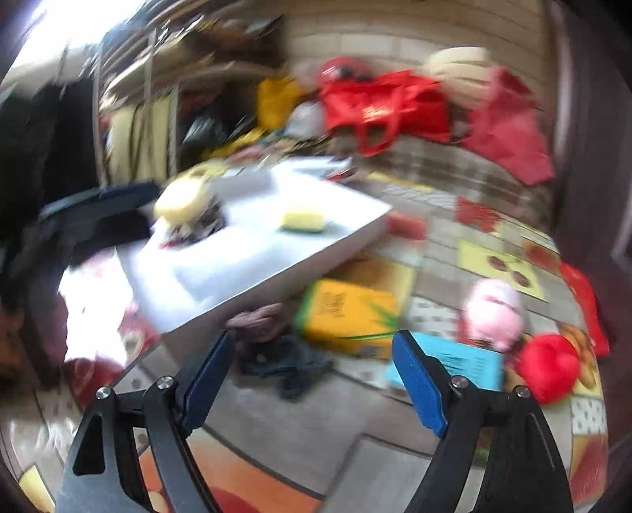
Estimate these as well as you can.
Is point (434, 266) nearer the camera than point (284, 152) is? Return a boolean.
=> true
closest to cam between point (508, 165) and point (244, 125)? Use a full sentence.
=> Of point (508, 165) and point (244, 125), the shallower in depth is point (508, 165).
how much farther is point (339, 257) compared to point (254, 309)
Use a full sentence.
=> The range offset of point (339, 257) beyond point (254, 309) is 0.066 m.
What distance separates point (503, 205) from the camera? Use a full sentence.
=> From where the picture was taken, point (503, 205) is about 0.504 m away.
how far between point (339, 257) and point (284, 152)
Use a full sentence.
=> Taking depth into account, point (339, 257) and point (284, 152) are 0.732 m apart.
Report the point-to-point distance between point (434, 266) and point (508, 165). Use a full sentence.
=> The segment joining point (434, 266) and point (508, 165) has a length of 0.494 m.
